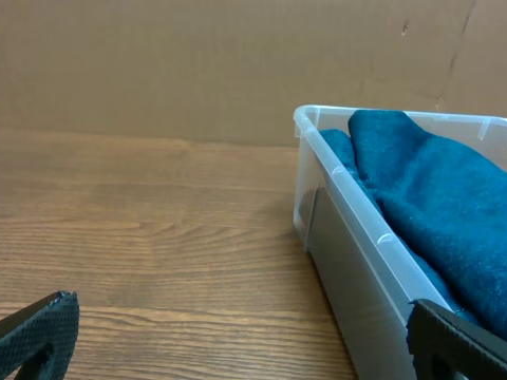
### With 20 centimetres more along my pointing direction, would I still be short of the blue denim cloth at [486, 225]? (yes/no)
no

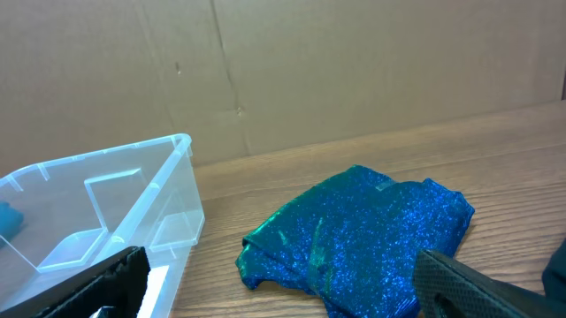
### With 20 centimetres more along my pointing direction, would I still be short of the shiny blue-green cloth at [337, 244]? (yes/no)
no

